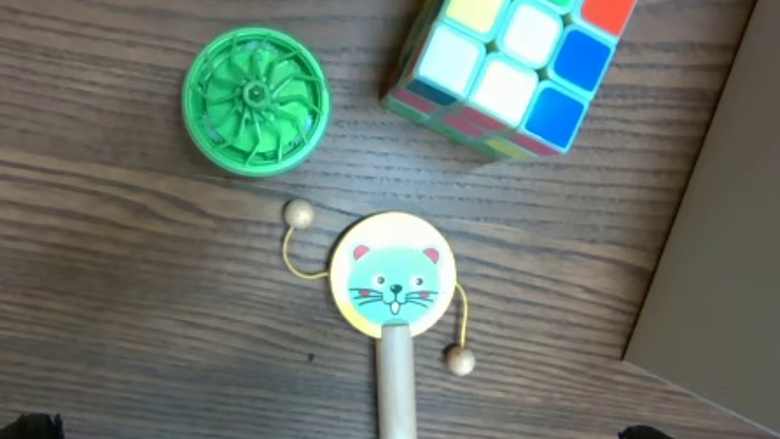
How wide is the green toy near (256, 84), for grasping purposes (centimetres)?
5 centimetres wide.
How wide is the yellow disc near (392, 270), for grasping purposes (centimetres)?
5 centimetres wide.
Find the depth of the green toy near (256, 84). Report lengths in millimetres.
Close to 196 millimetres.
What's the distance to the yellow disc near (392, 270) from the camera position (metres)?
It's roughly 0.22 metres from the lens.
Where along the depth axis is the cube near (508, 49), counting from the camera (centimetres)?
Close to 17 centimetres.
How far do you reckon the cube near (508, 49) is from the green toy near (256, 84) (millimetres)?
Just about 84 millimetres.
